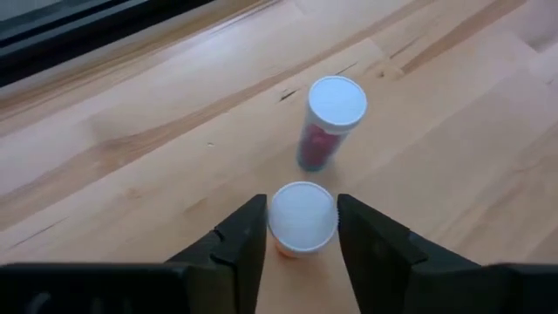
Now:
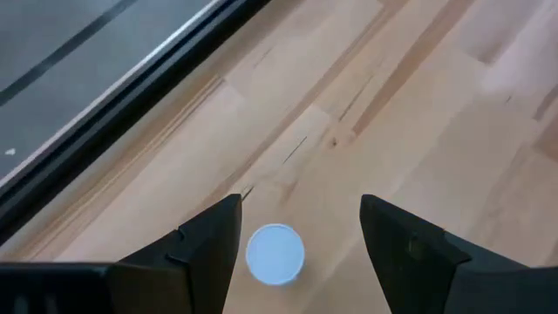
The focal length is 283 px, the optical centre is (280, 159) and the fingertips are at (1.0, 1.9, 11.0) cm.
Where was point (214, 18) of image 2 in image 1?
out of view
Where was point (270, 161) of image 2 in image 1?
[318, 73]
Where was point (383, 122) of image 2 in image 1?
[430, 71]
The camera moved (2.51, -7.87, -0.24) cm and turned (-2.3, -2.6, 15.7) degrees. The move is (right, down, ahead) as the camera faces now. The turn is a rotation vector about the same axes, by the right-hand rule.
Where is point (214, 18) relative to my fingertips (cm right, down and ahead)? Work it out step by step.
Same point in image 1: out of view, so can't triangulate
Estimated depth ≈ 23.3 cm
Right of the camera = (x - centre x) * depth / focal length = (214 - 280) * 23.3 / 283 = -5.4 cm
Down from the camera = (y - centre y) * depth / focal length = (18 - 159) * 23.3 / 283 = -11.6 cm
From the fingertips = (right, down, depth) - fingertips = (-5.4, -11.6, 23.3) - (1.0, 1.9, 11.0) = (-6.4, -13.5, 12.3) cm
Would closing now pinch that exact spot? no
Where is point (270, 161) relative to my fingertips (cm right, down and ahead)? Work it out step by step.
Same point in image 1: (318, 73)
Lens distortion: small
Corrected for the turn = (318, 73) rotated by (2.3, 2.6, -15.7) degrees = (305, 51)
Disparity in y = 51 - 161 = -110 px
Pixels from centre = 51 - 159 = -108 px
Depth = (focal length * move down - pixels from centre * move ahead) / disparity = (283 * (-7.87) - (-108) * (-0.24)) / (-110) = (-2227.21 - 25.92) / (-110) = -2253.13 / (-110) = 20.5 cm
Right of the camera = (x - centre x) * depth / focal length = (270 - 280) * 20.5 / 283 = -0.7 cm
Down from the camera = (y - centre y) * depth / focal length = (161 - 159) * 20.5 / 283 = 0.1 cm
From the fingertips = (right, down, depth) - fingertips = (-0.7, 0.1, 20.5) - (1.0, 1.9, 11.0) = (-1.7, -1.8, 9.5) cm
Would closing now pinch that exact spot? no
